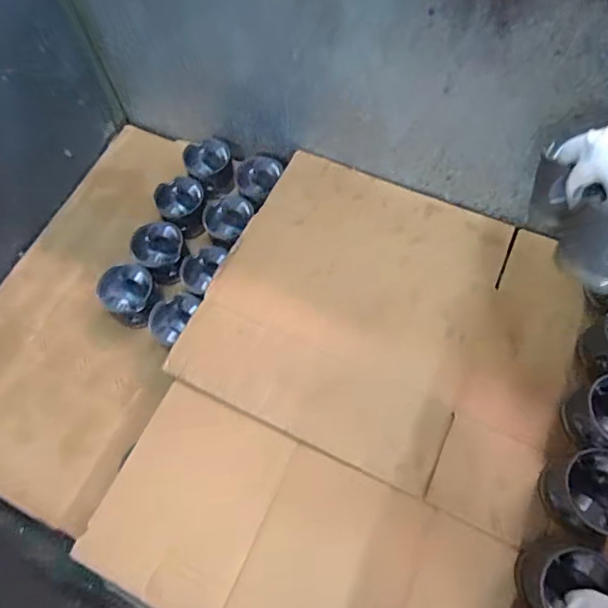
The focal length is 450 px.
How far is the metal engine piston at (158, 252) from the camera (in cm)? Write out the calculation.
Opposite edges: (160, 221), (160, 283)
Actual size: about 11.1 cm
Size in the image = 283 - 221 = 62 px
Distance = focal length * actual size / size in the image = 450 * 11.1 / 62 = 80.6 cm
